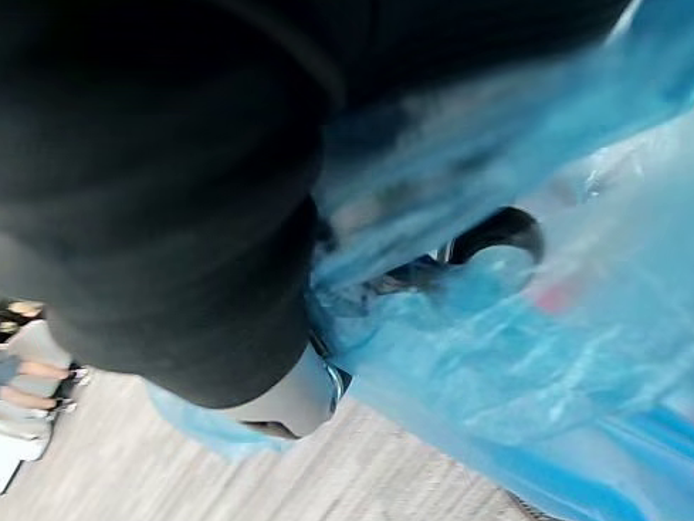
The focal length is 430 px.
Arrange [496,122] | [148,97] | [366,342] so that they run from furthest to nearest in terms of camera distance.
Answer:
[366,342]
[496,122]
[148,97]

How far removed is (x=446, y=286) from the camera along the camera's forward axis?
0.335 feet

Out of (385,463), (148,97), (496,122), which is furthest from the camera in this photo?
(385,463)

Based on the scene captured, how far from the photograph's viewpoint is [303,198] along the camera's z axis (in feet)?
0.227

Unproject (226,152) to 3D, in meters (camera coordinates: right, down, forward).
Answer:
(-0.014, -0.012, 0.052)

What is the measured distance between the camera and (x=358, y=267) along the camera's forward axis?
0.103 meters

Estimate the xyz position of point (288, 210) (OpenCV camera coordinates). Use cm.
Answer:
(-0.9, -0.8, 6.7)

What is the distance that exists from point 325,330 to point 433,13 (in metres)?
0.076

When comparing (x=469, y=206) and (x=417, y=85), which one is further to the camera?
(x=469, y=206)

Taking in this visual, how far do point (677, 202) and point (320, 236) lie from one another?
9.1cm

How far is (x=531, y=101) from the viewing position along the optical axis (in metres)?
0.073

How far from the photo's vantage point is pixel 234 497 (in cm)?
104.2

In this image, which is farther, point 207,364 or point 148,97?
point 207,364

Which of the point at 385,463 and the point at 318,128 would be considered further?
the point at 385,463

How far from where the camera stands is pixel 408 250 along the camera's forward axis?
0.097m

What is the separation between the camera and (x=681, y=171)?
10.7 centimetres

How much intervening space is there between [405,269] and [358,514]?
2.668 ft

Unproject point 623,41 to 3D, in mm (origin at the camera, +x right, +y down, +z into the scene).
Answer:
(47, -37, 75)

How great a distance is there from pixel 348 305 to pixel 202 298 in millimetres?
44

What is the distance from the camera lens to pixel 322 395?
0.373 ft

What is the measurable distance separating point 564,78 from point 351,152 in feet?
0.119

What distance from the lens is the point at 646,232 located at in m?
0.109
